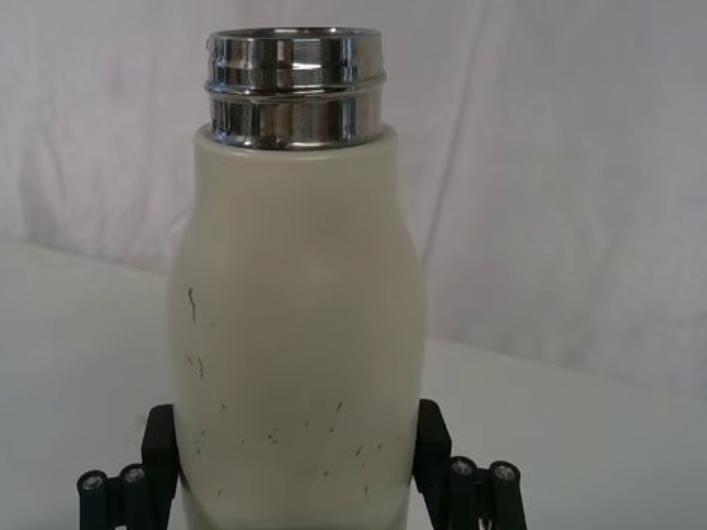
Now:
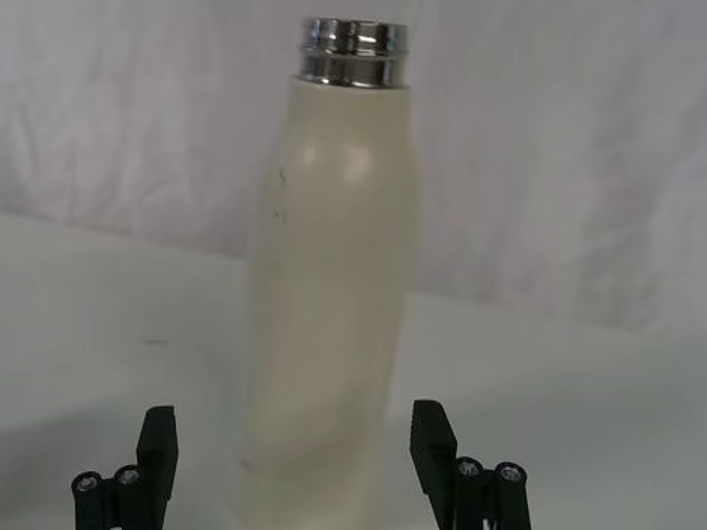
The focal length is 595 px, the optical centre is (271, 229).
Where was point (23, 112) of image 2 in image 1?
[47, 130]
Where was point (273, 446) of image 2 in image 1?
out of view
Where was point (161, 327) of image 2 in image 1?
[162, 398]
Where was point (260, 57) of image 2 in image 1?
hidden
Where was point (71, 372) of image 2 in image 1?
[41, 464]
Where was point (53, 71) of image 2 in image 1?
[74, 86]
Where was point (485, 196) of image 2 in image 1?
[577, 228]
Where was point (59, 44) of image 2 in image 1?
[78, 56]
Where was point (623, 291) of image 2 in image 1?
out of view
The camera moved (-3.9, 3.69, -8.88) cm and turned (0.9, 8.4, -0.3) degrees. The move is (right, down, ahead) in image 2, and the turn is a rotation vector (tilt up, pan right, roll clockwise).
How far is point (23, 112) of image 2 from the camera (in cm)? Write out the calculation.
In image 1: (47, 130)
Lens distortion: small
With the camera's turn undone = (47, 130) rotated by (-0.9, -8.4, 0.3) degrees = (-58, 132)
Parallax in x = -58 - 23 = -81 px
Pixels from centre = -58 - 271 = -329 px
Depth = (focal length * move right - pixels from centre * move ahead) / parallax = (595 * (-3.9) - (-329) * (-8.88)) / (-81) = (-2320.5 - 2921.52) / (-81) = -5242.02 / (-81) = 64.7 cm
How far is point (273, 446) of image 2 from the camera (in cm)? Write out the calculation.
In image 1: out of view, so can't triangulate
Depth by eye: about 24.3 cm
